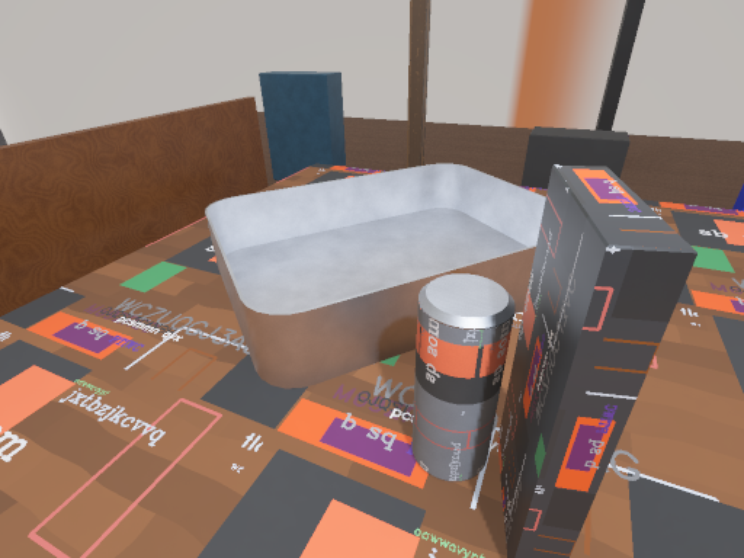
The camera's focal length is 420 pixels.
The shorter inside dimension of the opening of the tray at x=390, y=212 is 29cm.
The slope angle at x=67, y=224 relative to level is 90 degrees.
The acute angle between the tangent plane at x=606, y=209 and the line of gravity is 90 degrees.
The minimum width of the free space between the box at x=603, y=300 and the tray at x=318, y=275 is 12cm.
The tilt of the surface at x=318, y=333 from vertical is 0 degrees.
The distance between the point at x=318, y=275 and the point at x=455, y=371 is 31cm.
